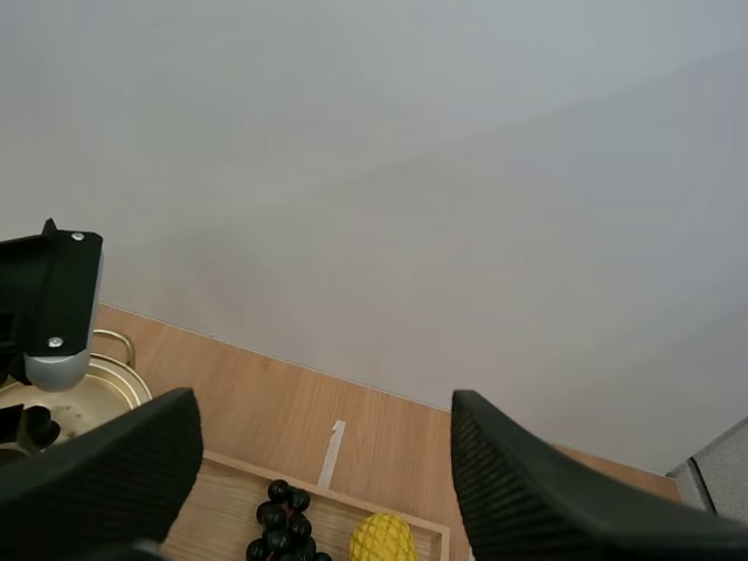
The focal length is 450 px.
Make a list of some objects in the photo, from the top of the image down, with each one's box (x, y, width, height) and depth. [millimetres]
1. gold metal pot: [0, 330, 152, 114]; 411 mm
2. wooden tray: [164, 452, 286, 109]; 405 mm

